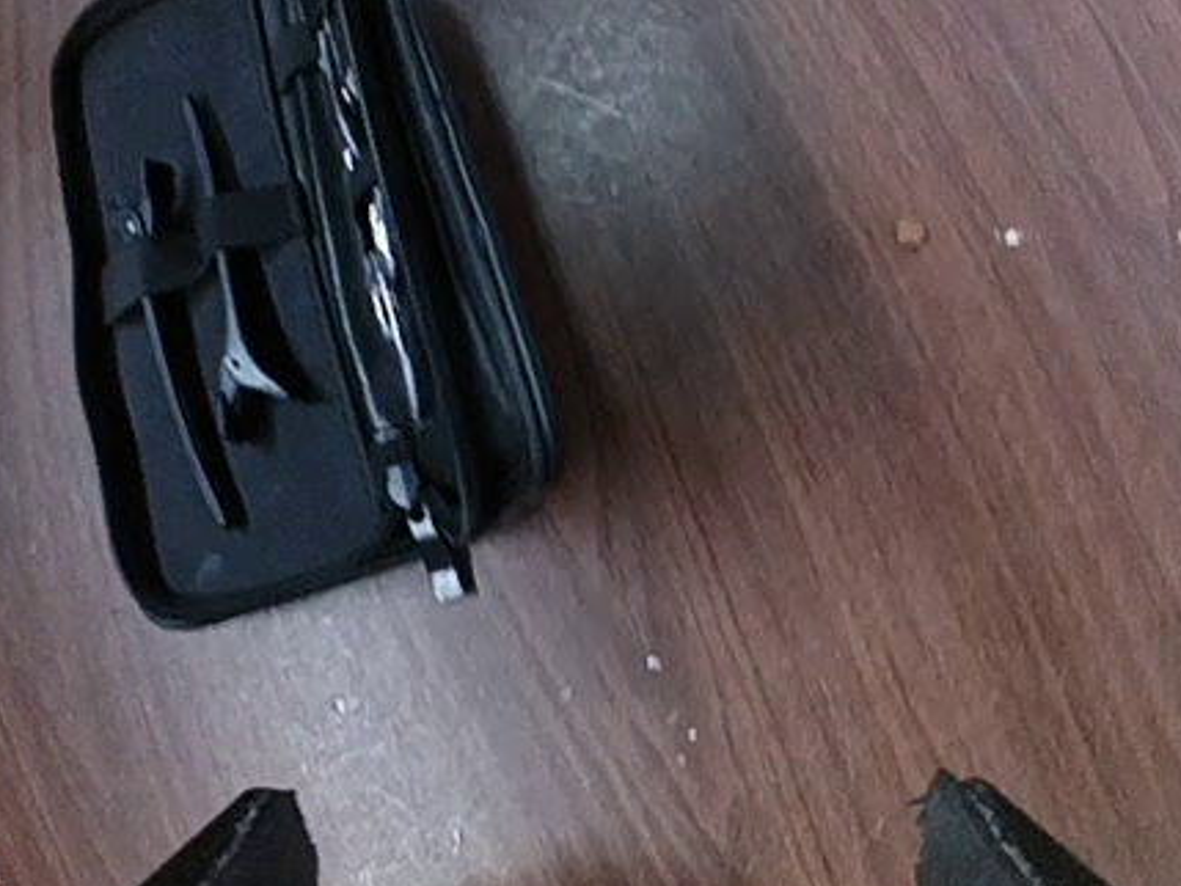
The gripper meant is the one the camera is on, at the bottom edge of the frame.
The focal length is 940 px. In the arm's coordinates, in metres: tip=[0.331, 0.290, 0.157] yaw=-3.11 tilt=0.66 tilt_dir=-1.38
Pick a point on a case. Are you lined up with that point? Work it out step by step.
Case: at (315, 389)
Where the gripper would land if lowered straight down: (683, 681)
Gap right in the image ≈ -0.102 m
Gap up in the image ≈ 0.080 m
Image right, in the arm's axes = (cos(yaw), sin(yaw)) = (cos(-3.11), sin(-3.11)) = (-1.000, -0.032)
Image up, in the arm's axes = (-sin(yaw), cos(yaw)) = (0.032, -1.000)
Move = gap right × image right + gap up × image up = -0.102 × (-1.000, -0.032) + 0.080 × (0.032, -1.000) = (0.105, -0.077) m
Target = tip + move = (0.331, 0.290) + (0.105, -0.077) = (0.436, 0.213) m
Length of the move = √(0.105² + (-0.077)²) = 0.130 m
Lined up (within 0.02 m)? 0.130 ≥ 0.02, so no
